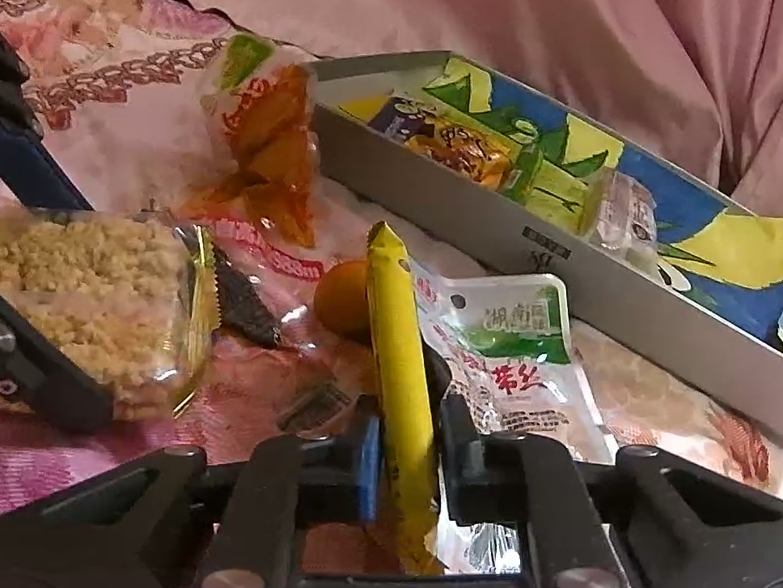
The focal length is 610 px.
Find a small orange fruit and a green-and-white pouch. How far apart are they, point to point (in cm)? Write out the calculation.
Small orange fruit: pixel (346, 298), depth ≈ 21.6 cm
Green-and-white pouch: pixel (502, 347), depth ≈ 23.8 cm
Offset across the image ≈ 6.3 cm
Depth offset = 23.8 - 21.6 = 2.2 cm
Distance = √(offset across the image² + depth offset²) = √(6.3² + 2.2²) = 6.7 cm
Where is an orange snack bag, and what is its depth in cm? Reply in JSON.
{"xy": [268, 144], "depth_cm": 26.3}
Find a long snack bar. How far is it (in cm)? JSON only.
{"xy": [401, 347], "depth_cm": 13.8}
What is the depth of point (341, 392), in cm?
19.7
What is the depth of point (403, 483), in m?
0.119
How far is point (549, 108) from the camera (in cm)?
48.2
